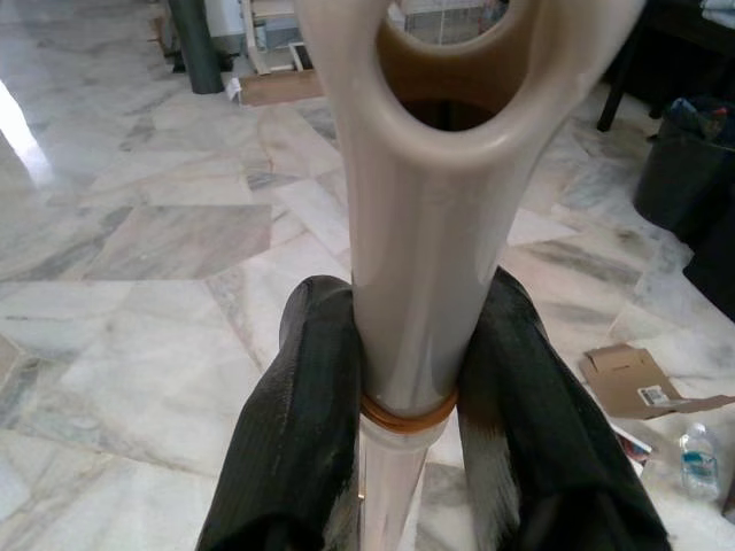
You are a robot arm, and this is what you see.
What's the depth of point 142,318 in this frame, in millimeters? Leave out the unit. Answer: 1039
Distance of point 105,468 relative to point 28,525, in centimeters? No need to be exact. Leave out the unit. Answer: 12
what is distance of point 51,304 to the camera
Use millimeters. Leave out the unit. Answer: 1067
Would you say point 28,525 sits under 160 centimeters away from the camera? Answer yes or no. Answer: Yes
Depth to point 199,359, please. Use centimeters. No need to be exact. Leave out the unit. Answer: 96
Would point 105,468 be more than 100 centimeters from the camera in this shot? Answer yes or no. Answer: No
